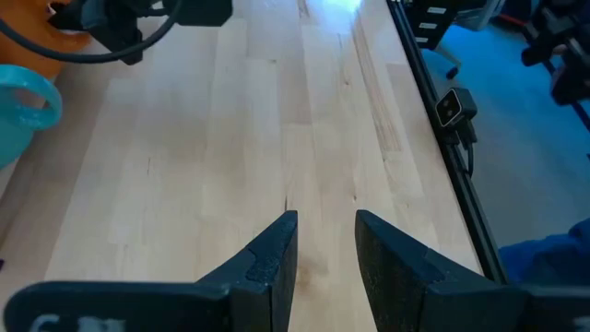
Suppose a toy car drives from the blue mug at (25, 119) straight to the photo's left side. Does it have to cross the middle of the photo?
=> no
Hand placement for shoving the blue mug at (25, 119) away from the gripper: left or right side of it, from the camera's view?
=> right
